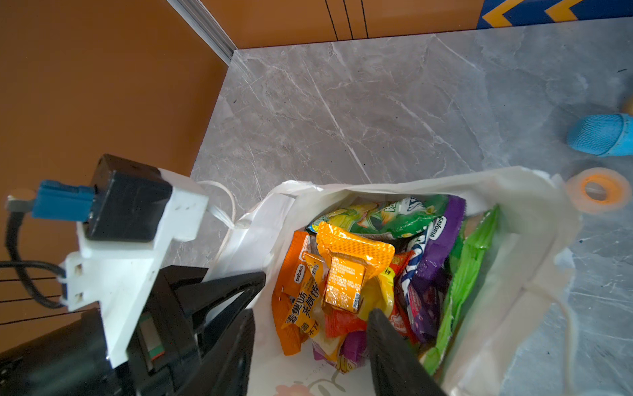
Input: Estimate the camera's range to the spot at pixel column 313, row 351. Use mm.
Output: Roughly 252 mm from the viewpoint.
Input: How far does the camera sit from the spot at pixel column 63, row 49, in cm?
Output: Looks like 37.6 cm.
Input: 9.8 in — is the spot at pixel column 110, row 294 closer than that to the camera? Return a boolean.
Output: true
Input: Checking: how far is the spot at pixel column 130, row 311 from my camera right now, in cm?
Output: It's about 11.2 cm away.
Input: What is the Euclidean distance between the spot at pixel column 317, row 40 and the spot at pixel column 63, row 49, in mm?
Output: It comes to 491 mm.
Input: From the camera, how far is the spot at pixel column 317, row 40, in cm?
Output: Close to 54.5 cm.
